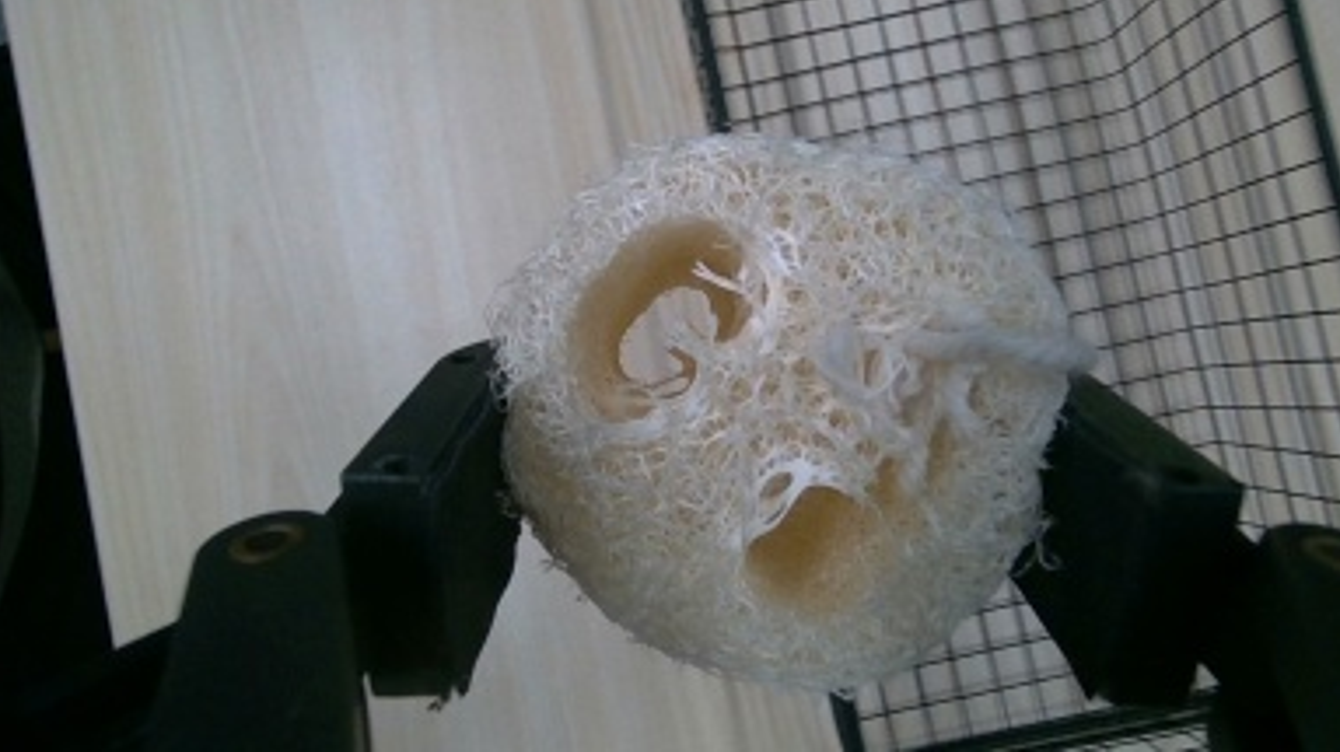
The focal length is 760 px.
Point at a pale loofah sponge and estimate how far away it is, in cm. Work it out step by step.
Pixel: (792, 351)
Edges: (684, 659), (850, 151)
Span in pixels = √((850 − 684)² + (659 − 151)²) = 534 px
Actual span ≈ 5.7 cm
Depth = focal length × actual span ÷ span in pixels = 760 × 5.7 ÷ 534 = 8.1 cm
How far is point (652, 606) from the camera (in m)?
0.081
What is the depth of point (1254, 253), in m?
0.258
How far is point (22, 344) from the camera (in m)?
0.365
